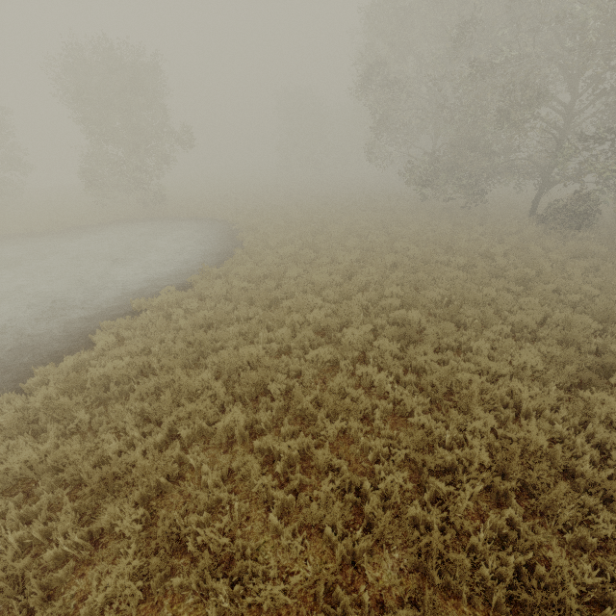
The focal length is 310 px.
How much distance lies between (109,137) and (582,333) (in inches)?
1091

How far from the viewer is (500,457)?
16.0 feet

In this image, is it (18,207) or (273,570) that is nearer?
(273,570)

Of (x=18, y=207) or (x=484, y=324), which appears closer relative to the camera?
(x=484, y=324)

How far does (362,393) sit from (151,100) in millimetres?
27529

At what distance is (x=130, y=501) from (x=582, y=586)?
6.21 m

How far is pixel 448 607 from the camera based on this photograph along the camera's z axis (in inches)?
129

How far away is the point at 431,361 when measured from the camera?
24.6 ft

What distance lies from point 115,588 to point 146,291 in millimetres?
10178

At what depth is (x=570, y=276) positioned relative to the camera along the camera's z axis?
11.7 meters

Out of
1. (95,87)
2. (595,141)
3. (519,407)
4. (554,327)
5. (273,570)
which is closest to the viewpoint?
(273,570)

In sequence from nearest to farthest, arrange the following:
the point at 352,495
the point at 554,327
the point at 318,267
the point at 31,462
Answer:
the point at 352,495 → the point at 31,462 → the point at 554,327 → the point at 318,267

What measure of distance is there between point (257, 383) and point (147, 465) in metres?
2.48

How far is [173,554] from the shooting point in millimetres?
4137

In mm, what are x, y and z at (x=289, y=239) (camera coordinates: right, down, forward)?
(-1041, -3816, 17078)

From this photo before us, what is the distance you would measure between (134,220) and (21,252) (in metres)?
8.12

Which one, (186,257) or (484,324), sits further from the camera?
(186,257)

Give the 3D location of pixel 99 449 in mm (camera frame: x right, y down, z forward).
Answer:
(-3502, 2386, 5176)

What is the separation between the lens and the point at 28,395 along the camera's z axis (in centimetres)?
663

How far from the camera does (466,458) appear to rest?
5035 millimetres

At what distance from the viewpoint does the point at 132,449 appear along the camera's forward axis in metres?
5.38

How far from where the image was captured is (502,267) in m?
12.6
